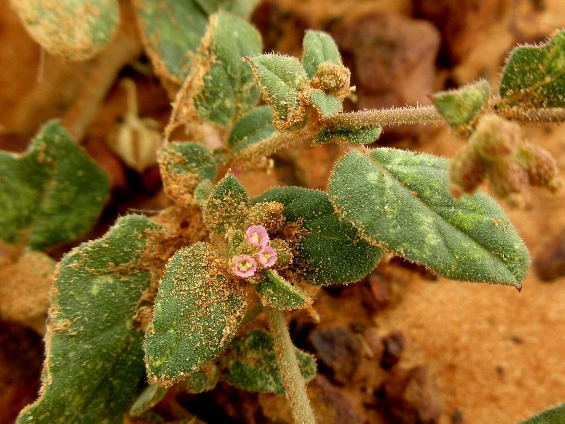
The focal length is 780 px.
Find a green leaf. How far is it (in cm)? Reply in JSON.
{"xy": [426, 216], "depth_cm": 8.6}
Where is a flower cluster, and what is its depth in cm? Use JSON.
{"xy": [260, 255], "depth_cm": 9.0}
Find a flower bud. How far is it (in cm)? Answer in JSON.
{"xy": [465, 172], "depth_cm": 7.5}
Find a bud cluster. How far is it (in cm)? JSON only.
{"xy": [501, 162], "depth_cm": 7.4}
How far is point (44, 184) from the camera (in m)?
0.118
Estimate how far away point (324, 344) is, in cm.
10.9
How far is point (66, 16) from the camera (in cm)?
11.4
